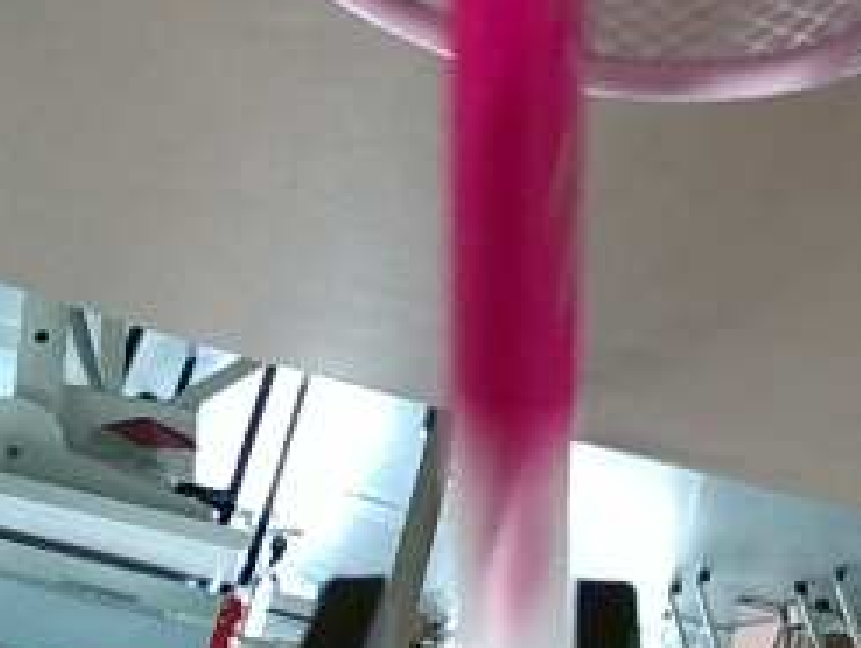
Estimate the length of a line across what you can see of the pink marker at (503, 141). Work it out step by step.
Physical size ~ 1.3 cm
Edges: (450, 140), (579, 144)
Size in the image = sqrt((579 - 450)**2 + (144 - 140)**2) = 129 px
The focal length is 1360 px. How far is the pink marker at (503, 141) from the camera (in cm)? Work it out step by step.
Distance = focal length * physical size / size in the image = 1360 * 1.3 / 129 = 13.7 cm
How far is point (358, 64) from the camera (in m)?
0.39
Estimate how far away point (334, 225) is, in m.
0.53
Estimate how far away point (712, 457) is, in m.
0.73
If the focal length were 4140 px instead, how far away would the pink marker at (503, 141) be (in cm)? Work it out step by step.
Distance = focal length * physical size / size in the image = 4140 * 1.3 / 129 = 41.7 cm
